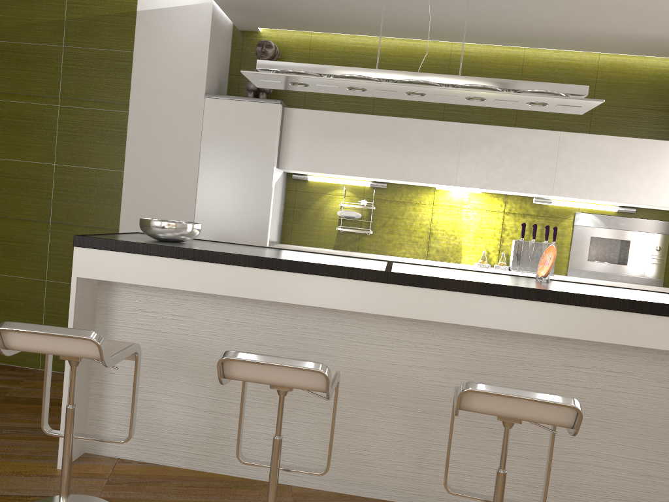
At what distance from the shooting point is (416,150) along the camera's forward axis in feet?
13.0

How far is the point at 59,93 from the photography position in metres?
4.10

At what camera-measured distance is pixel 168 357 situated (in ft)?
9.57

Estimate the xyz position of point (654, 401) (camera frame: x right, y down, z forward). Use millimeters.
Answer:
(1470, 692, 2663)

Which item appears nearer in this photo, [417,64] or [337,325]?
[337,325]

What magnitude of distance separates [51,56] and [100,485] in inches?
117

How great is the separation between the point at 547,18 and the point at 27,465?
3.76 metres

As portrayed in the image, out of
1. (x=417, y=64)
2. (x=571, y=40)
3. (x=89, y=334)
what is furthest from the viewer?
(x=417, y=64)

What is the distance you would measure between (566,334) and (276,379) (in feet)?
4.22

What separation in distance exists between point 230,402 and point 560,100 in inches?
84.0

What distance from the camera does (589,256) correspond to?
4.19 metres

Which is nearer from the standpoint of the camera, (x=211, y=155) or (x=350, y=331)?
(x=350, y=331)

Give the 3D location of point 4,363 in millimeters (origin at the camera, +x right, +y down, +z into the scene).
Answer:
(-2425, 829, 4262)

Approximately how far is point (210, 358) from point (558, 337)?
1.68m

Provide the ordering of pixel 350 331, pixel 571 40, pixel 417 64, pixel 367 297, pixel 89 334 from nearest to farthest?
1. pixel 89 334
2. pixel 367 297
3. pixel 350 331
4. pixel 571 40
5. pixel 417 64

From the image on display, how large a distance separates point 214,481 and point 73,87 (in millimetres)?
2883

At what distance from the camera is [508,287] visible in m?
2.50

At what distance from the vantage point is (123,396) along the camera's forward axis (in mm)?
2954

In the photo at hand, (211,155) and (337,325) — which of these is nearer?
(337,325)

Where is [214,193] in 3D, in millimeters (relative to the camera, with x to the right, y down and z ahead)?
(-831, -396, 4017)

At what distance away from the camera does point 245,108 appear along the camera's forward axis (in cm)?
396

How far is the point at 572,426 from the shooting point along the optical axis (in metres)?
1.93

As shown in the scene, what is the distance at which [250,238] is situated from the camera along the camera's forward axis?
13.2 feet
